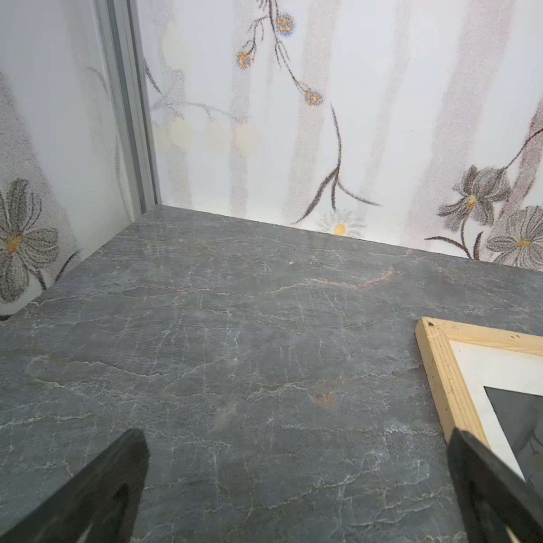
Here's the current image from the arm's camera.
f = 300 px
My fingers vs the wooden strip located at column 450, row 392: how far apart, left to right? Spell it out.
Right: twelve centimetres.
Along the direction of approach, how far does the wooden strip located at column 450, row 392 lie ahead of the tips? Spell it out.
Eleven centimetres.
